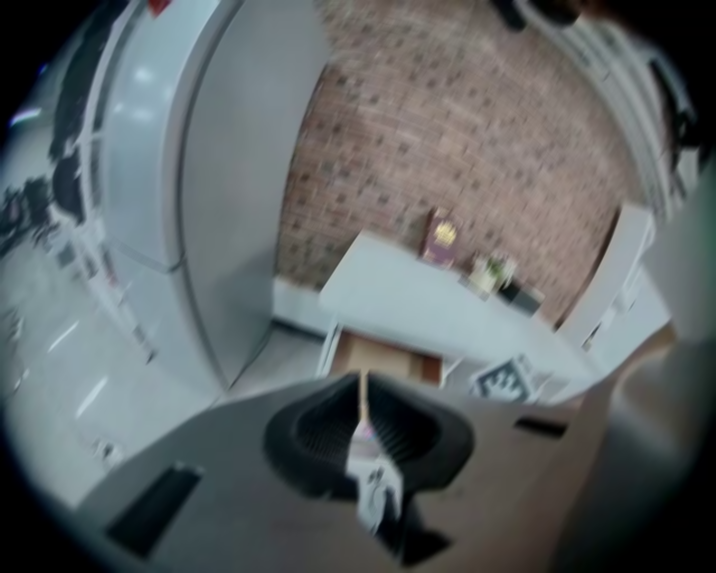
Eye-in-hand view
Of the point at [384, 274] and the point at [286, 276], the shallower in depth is the point at [384, 274].
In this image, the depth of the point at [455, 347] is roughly 27 cm.
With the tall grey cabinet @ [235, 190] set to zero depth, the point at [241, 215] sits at 7 cm.
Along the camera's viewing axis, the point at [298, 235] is 81 cm out.
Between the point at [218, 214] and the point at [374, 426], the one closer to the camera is the point at [374, 426].
